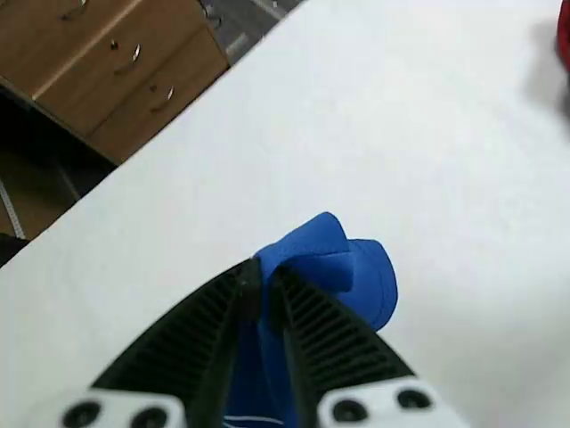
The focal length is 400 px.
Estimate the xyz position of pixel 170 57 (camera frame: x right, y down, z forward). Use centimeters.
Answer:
(-29.4, -42.3, 113.7)

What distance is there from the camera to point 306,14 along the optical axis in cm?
42.0

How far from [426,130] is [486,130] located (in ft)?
0.155

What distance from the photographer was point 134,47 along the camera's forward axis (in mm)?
1039

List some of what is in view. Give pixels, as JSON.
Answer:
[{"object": "blue shirt", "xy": [348, 262]}]

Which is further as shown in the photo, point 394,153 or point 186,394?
point 394,153

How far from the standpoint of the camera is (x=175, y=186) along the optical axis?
0.401 metres

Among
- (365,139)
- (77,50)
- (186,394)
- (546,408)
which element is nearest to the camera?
(186,394)

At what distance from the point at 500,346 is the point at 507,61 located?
23.8 cm

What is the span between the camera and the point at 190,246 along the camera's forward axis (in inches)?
14.98

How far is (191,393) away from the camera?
0.266 ft

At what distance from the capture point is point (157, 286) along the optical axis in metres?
0.378

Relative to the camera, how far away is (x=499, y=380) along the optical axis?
0.287 m

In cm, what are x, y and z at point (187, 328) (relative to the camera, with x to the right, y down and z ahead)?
(-2.1, 2.9, 9.8)

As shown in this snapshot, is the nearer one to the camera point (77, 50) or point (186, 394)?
point (186, 394)

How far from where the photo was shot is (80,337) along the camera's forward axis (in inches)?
15.10

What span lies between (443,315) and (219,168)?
235mm

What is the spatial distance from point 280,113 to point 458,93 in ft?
0.522
